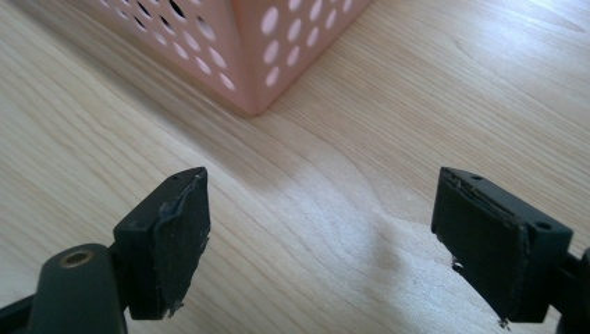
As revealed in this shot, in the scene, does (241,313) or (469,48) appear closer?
(241,313)

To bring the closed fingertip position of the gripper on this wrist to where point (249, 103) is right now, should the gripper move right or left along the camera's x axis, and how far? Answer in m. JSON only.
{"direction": "left", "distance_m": 0.030}

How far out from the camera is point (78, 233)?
13.4 centimetres

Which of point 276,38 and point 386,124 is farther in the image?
point 386,124

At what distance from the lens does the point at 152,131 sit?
0.15 meters

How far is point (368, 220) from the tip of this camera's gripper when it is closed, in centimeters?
3.5

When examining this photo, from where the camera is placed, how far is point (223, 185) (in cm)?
14.1

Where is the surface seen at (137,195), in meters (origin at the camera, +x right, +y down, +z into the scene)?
(-0.073, 0.013, 0.140)

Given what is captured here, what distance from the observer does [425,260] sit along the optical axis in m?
0.13

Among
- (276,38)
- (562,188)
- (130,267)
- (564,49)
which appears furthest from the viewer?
(564,49)

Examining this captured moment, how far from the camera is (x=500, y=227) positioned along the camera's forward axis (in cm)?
6.9

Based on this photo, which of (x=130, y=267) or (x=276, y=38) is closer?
(x=130, y=267)

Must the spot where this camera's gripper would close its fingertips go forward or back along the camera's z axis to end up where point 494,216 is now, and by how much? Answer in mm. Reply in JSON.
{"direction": "back", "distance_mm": 42}

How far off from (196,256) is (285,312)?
5.2 centimetres

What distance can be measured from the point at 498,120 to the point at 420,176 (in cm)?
5.4

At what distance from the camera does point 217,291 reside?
123 millimetres

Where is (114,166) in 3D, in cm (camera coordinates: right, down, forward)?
(-8.7, -0.1, 14.6)

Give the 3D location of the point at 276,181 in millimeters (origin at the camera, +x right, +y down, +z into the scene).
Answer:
(-8, 6, 141)

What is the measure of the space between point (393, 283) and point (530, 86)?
5.12 inches

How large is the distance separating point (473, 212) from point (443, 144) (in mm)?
79

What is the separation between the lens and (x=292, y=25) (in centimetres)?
12.2

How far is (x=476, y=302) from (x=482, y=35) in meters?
0.15

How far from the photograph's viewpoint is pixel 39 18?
184mm

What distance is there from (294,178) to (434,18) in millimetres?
131

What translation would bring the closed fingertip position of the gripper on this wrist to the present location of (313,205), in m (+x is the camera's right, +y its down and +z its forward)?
(0.000, 0.009, 0.024)

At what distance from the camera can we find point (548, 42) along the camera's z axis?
0.17m

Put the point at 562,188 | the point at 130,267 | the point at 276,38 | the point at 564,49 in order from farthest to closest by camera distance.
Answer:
the point at 564,49, the point at 562,188, the point at 276,38, the point at 130,267
